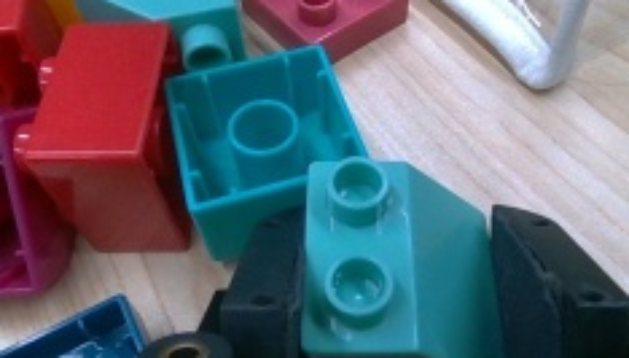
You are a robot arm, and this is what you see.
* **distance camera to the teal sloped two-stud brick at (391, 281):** 7.3cm.
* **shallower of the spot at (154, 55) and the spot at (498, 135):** The spot at (154, 55).
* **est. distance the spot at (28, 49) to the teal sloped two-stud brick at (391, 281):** 8.8cm.
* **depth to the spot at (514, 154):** 12.8cm.
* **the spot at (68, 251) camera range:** 11.9cm.
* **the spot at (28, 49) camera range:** 11.8cm.
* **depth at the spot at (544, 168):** 12.6cm.
